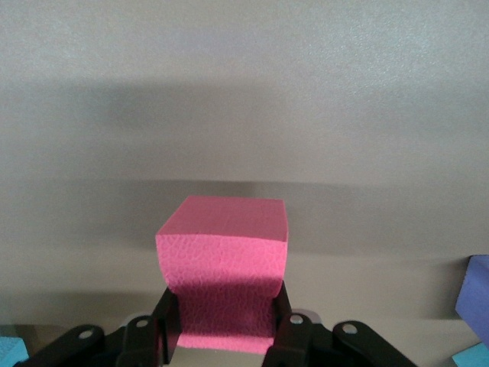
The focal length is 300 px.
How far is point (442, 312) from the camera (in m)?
0.267
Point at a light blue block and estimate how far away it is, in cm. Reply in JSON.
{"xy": [12, 347], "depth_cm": 26.9}
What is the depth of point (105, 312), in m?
0.276
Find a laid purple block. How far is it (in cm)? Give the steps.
Position in the image: (472, 302)
Edge pixels: (472, 256), (472, 329)
Apparent size = 329 - 256 = 73 px
Real size ≈ 6.1 cm
Distance from the camera = focal length · real size / apparent size = 300 · 6.1 / 73 = 25.1 cm
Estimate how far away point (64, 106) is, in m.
0.215
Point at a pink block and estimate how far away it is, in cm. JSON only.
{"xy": [221, 246], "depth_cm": 12.4}
